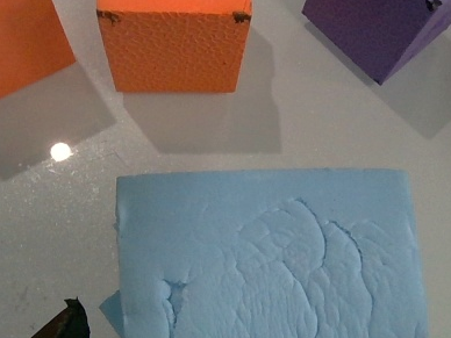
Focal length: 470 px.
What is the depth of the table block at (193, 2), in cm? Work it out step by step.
Actual size ≈ 5.8 cm
Edges: (97, 2), (250, 2)
Size in the image = 250 - 97 = 153 px
Distance from the camera = focal length × actual size / size in the image = 470 × 5.8 / 153 = 17.8 cm
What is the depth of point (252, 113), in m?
0.235
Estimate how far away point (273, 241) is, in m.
0.088
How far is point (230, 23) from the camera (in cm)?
18.1
